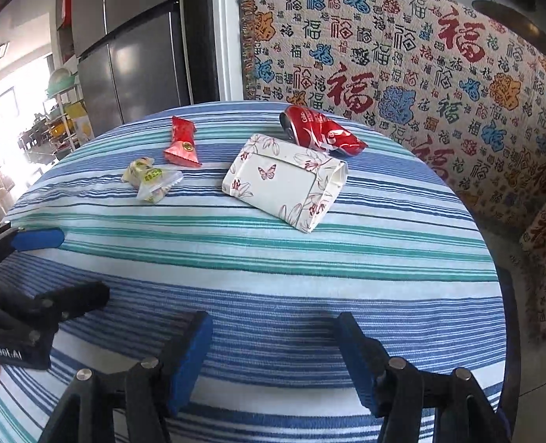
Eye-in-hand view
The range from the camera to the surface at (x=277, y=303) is 13 centimeters.
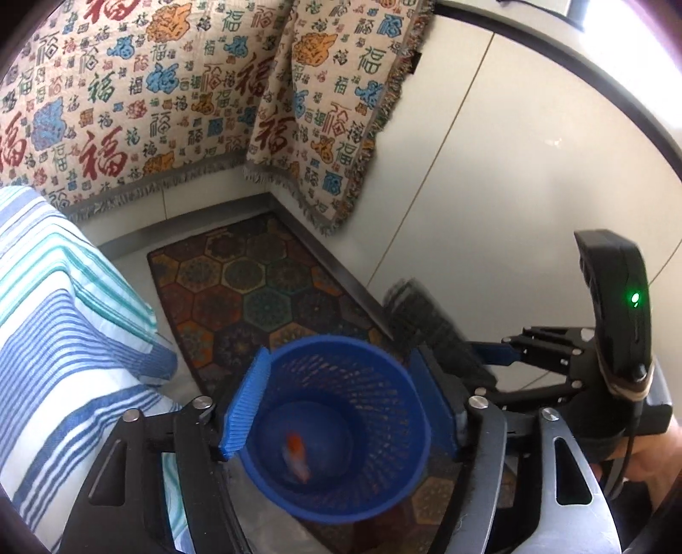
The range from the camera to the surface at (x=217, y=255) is 72 centimeters.
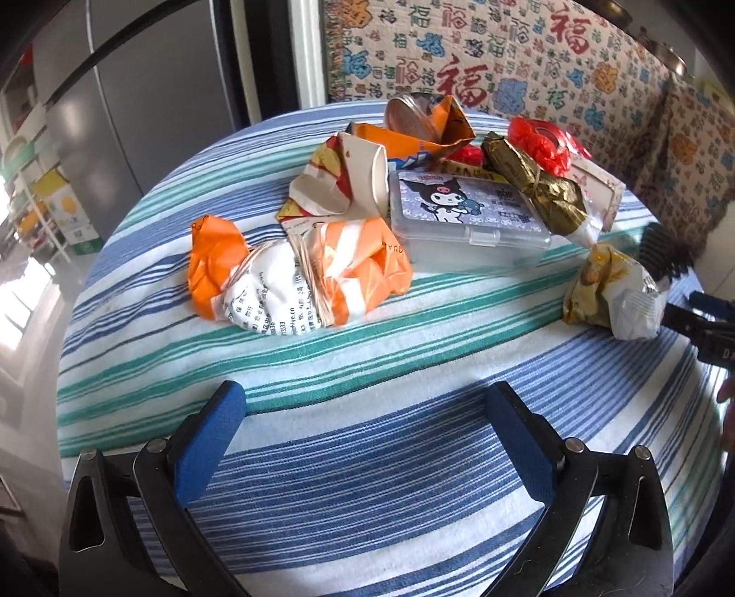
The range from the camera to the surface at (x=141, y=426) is 10 centimeters.
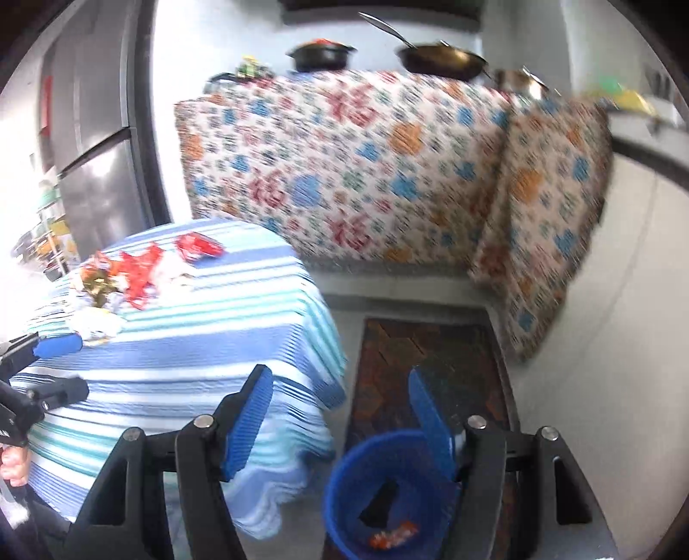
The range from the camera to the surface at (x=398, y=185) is 64 centimeters.
